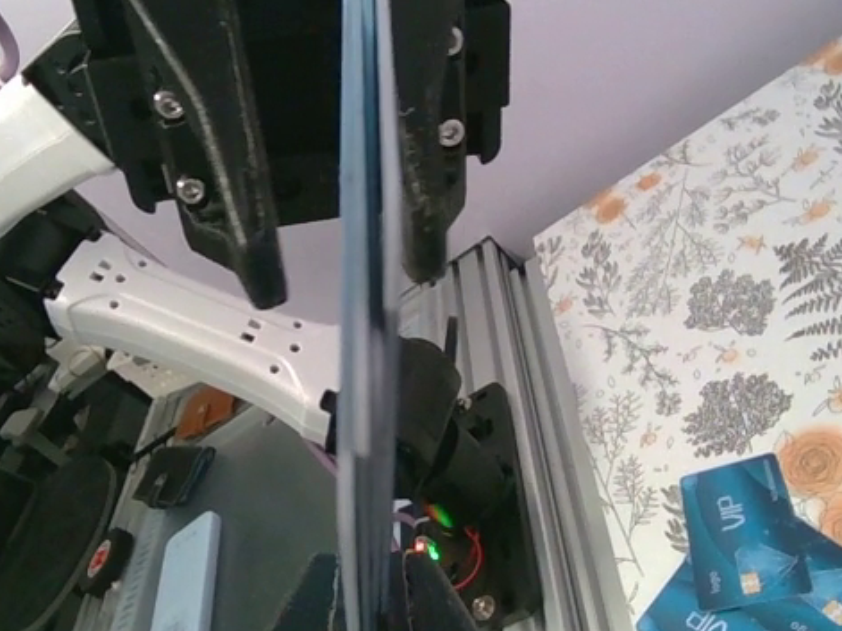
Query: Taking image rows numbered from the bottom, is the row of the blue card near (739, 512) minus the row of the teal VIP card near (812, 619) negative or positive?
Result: positive
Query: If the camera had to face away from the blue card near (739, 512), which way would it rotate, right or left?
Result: left
